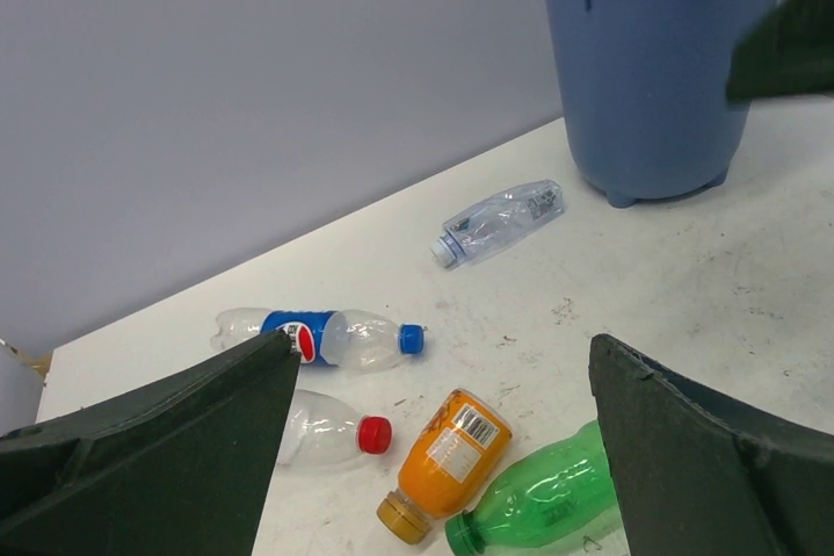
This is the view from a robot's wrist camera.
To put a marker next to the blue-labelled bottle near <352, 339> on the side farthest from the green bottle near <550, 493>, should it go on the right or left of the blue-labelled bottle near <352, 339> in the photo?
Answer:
Left.
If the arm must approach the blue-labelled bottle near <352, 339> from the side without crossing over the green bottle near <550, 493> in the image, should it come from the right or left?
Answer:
Left.
